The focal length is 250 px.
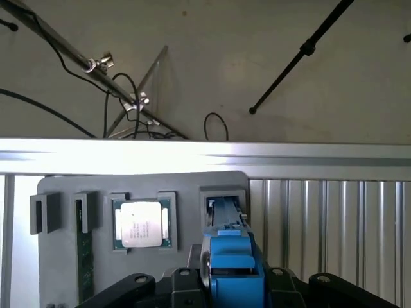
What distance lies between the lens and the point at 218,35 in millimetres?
1103

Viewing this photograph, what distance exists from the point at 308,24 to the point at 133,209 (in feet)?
3.983

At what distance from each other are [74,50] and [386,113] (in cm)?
123.0

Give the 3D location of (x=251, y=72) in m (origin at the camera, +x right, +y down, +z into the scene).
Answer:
(0.202, -0.367, 1.098)

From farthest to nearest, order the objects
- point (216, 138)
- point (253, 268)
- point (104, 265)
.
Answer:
point (216, 138) > point (104, 265) > point (253, 268)

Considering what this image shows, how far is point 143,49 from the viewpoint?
1.092 metres

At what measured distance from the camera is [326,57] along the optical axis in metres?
1.110

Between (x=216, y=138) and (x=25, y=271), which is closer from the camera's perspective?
(x=25, y=271)

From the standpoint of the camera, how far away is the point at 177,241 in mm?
245

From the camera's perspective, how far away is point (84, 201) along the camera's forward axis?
223 mm

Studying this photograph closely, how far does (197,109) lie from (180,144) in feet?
2.793

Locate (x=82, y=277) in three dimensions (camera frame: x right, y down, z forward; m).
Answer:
(-0.114, 0.112, 0.231)

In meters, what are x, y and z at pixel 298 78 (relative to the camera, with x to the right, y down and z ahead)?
(0.409, -0.344, 1.102)

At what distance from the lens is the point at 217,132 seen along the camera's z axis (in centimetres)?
108.2

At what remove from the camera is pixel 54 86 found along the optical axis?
3.538 ft

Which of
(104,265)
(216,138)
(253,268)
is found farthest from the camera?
(216,138)

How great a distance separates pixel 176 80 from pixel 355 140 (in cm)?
82.0

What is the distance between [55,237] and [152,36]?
1049mm

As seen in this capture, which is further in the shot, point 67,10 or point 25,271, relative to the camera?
point 67,10

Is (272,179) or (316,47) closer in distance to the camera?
(272,179)

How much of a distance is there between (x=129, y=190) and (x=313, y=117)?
3.377 ft

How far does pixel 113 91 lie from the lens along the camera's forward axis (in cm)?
55.6

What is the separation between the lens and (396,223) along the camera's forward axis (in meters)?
0.259
